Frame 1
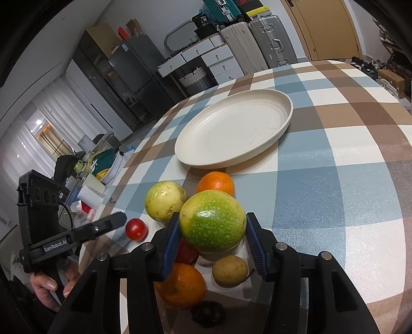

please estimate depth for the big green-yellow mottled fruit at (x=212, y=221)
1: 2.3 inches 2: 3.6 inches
2
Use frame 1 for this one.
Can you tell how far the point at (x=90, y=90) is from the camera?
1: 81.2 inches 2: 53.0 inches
1
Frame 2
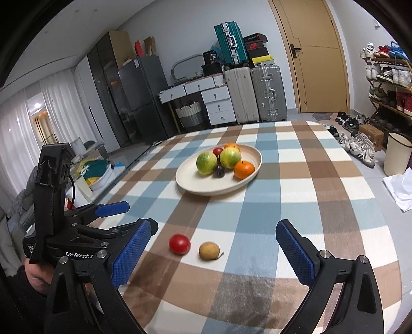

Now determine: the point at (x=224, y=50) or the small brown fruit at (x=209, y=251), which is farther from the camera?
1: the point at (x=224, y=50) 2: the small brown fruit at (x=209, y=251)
1
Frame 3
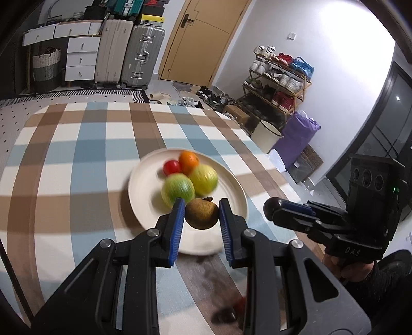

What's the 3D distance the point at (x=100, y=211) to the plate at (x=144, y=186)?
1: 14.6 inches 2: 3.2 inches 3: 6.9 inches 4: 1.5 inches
2
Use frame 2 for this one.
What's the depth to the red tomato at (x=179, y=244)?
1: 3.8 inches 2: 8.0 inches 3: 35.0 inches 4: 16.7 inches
2
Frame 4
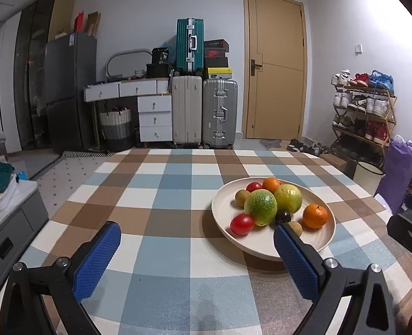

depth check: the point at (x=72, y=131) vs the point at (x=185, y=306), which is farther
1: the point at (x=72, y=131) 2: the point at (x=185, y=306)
1
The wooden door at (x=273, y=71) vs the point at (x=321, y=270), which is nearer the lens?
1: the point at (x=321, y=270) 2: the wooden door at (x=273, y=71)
1
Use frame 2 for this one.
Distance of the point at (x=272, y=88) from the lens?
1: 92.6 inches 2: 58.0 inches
2
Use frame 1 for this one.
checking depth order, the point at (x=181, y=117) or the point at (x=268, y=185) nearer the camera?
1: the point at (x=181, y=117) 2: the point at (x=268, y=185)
2
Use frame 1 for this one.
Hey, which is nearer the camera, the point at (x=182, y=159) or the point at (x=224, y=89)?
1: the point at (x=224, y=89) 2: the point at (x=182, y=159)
2
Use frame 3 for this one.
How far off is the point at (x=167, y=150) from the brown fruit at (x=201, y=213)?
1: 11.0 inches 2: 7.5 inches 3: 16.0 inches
2
